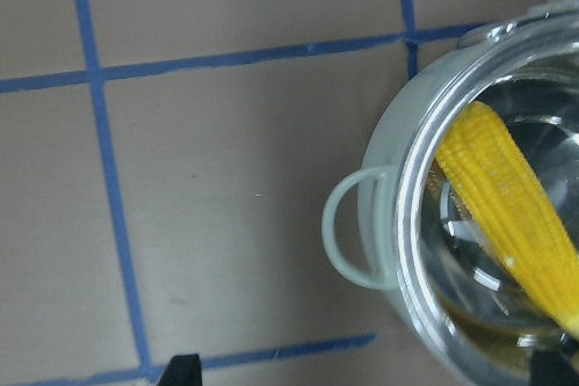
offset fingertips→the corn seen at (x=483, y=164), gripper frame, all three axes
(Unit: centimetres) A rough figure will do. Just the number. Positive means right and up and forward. +9, +4, +18
